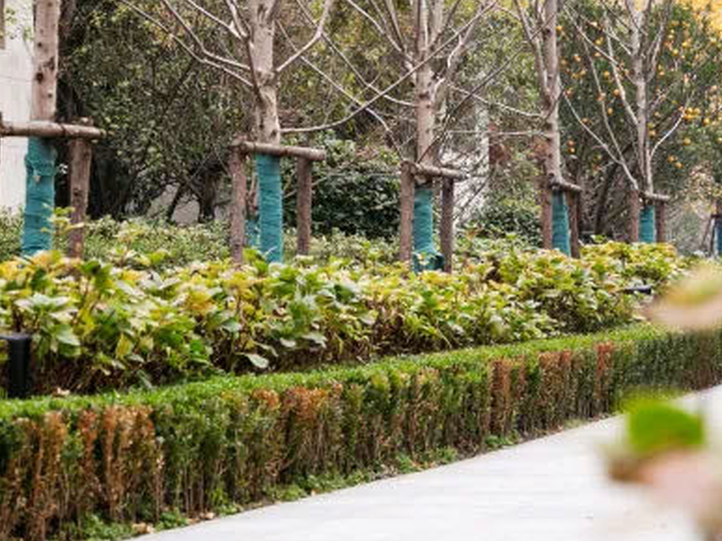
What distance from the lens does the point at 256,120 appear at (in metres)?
12.1

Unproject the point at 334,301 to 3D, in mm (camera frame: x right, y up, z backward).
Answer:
(-160, -186, -10671)

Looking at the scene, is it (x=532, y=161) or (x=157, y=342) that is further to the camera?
(x=532, y=161)

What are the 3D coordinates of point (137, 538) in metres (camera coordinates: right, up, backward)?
(-0.97, -1.15, -7.56)

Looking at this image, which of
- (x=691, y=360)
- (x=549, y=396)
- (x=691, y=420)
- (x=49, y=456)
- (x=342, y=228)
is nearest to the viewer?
(x=691, y=420)

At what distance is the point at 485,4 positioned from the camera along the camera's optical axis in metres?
15.2

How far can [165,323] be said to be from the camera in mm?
8846

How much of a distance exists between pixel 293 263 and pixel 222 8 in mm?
11630

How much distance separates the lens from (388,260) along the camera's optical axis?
19.7 m

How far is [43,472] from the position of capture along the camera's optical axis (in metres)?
7.04

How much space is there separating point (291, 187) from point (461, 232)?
2.45m

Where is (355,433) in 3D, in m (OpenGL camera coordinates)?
(-0.03, -0.90, -9.72)

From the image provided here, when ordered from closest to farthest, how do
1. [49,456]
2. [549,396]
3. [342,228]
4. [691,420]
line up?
[691,420]
[49,456]
[549,396]
[342,228]

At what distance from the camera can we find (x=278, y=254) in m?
12.3

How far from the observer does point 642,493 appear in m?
1.40

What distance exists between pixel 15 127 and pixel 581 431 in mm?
5050

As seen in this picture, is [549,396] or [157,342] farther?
[549,396]

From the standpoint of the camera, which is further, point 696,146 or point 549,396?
point 696,146

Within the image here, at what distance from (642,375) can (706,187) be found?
20.2 metres

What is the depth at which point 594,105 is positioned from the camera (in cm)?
2809

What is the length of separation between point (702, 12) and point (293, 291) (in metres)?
21.1

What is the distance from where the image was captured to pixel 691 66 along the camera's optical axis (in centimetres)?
2827

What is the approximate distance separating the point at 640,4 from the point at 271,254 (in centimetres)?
1854
